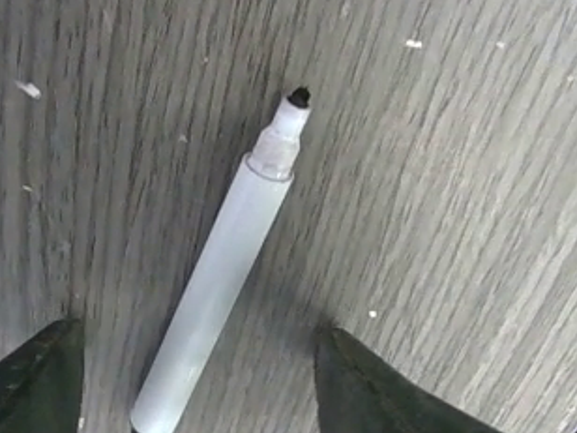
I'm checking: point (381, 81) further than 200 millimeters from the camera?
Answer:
nope
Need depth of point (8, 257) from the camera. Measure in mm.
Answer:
About 132 millimeters from the camera.
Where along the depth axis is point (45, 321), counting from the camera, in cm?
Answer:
Roughly 14.2 centimeters from the viewpoint.
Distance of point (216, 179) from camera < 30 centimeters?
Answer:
yep
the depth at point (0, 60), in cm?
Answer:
11.2 centimeters from the camera.
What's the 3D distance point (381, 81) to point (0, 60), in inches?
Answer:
Around 2.4 inches, point to point.
